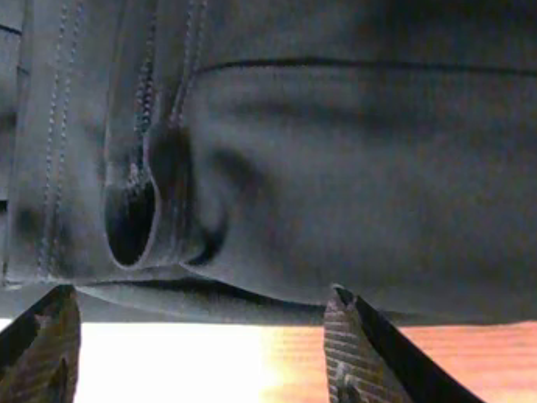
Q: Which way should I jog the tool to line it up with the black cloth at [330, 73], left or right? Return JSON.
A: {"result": "right"}
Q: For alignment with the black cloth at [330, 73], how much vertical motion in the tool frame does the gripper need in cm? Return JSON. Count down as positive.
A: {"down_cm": -3.4}
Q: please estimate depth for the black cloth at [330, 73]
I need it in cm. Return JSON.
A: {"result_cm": 12.7}
